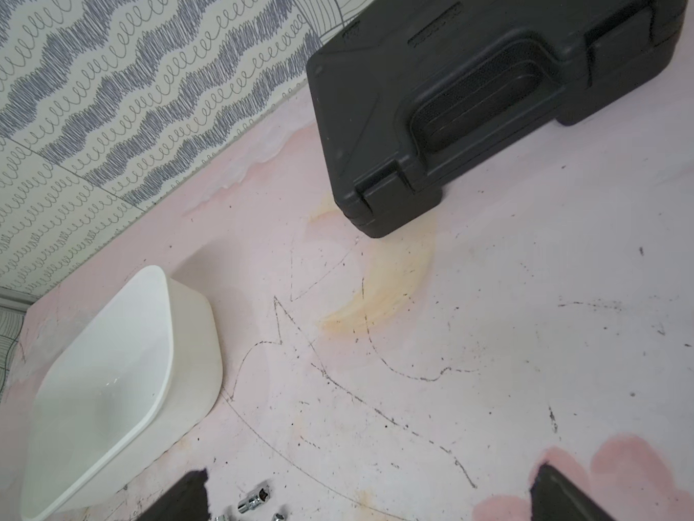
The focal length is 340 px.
How far left/right, up/down and in/out from the fingertips is the black tool case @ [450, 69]? Roughly is fine. Answer in a sentence.
The arm brings its fingertips to the black tool case by translating the gripper 0.06 m to the right, 0.11 m up and 0.21 m forward.
How far is it from the fingertips to the small socket @ [259, 496]? Roughly is fine. Reply in plain English.
Straight-line range from the fingertips to the small socket @ [259, 496]: 0.22 m.
